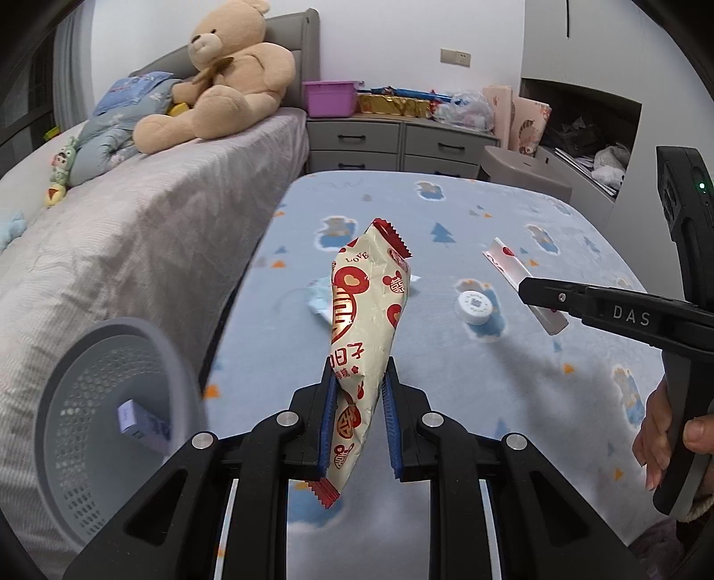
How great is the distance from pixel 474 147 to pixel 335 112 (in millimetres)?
677

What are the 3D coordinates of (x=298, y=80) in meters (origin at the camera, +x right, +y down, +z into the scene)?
(-0.308, -1.144, 1.034)

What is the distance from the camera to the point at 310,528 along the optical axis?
5.41 inches

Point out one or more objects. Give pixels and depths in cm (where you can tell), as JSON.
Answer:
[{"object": "teddy bear", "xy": [223, 76]}, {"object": "grey mesh bin", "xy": [112, 424]}, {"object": "small purple box", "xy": [143, 424], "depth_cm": 26.1}, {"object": "beige stool", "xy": [522, 170], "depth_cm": 61.8}, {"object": "grey bed", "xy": [134, 232], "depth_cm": 36.3}]

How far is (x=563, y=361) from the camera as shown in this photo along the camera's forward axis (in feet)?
0.741

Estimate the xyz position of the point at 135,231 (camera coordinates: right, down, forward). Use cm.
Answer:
(-40.6, -13.4, 36.6)

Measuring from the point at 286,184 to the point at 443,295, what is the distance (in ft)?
3.068

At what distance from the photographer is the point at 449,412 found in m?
0.199

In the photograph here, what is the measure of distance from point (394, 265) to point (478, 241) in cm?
29.8

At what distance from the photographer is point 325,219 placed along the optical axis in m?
0.393

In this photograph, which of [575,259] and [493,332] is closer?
[493,332]

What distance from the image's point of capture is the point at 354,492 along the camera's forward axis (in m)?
0.157

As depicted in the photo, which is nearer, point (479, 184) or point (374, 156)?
point (479, 184)

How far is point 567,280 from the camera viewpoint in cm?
31.6

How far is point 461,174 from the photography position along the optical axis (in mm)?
1185

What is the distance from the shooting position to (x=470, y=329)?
0.257m

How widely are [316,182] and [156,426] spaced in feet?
1.680

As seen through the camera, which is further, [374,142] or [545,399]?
[374,142]
